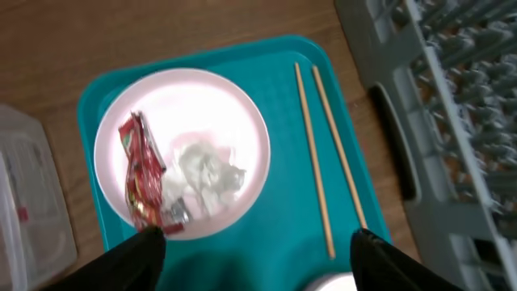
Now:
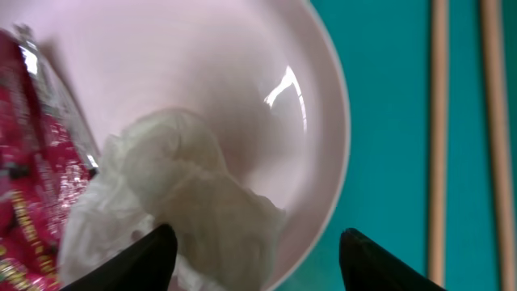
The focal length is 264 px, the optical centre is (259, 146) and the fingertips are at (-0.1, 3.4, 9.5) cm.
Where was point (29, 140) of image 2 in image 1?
[140, 155]
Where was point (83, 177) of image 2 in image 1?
[159, 171]
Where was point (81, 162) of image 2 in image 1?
[159, 165]
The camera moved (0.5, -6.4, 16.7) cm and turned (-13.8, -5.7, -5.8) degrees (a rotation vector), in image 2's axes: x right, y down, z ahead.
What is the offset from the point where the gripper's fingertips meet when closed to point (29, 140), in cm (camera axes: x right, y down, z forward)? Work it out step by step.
Match in image 1: (140, 155)
Lens distortion: small
With the camera's turn undone = (140, 155) rotated by (13.8, 5.7, 5.8) degrees = (171, 81)
Disparity in x = 171 - 29 = 142 px
Pixels from centre = 171 - 259 = -88 px
Depth = (focal length · move right - pixels from centre · move ahead) / disparity = (264 · 0.5 - (-88) · 16.7) / 142 = (132 - (-1469.6)) / 142 = 1601.6 / 142 = 11.3 cm
Right of the camera ≈ -10.0 cm
Down from the camera ≈ -0.3 cm
Offset = (right, down, depth) - fingertips = (-10.0, -0.3, 11.3) - (-0.1, 3.4, 9.5) = (-9.9, -3.7, 1.8) cm
If I closed now, would that point be between the fingertips? no
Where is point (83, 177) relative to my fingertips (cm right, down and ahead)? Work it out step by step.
Match in image 1: (159, 171)
Lens distortion: small
With the camera's turn undone = (159, 171) rotated by (13.8, 5.7, 5.8) degrees = (188, 99)
Disparity in x = 188 - 83 = 105 px
Pixels from centre = 188 - 259 = -71 px
Depth = (focal length · move right - pixels from centre · move ahead) / disparity = (264 · 0.5 - (-71) · 16.7) / 105 = (132 - (-1185.7)) / 105 = 1317.7 / 105 = 12.5 cm
Right of the camera = (x - centre x) · depth / focal length = (83 - 259) · 12.5 / 264 = -8.3 cm
Down from the camera = (y - centre y) · depth / focal length = (177 - 146) · 12.5 / 264 = 1.5 cm
Offset = (right, down, depth) - fingertips = (-8.3, 1.5, 12.5) - (-0.1, 3.4, 9.5) = (-8.2, -1.9, 3.0) cm
If I closed now, would that point be between the fingertips? no
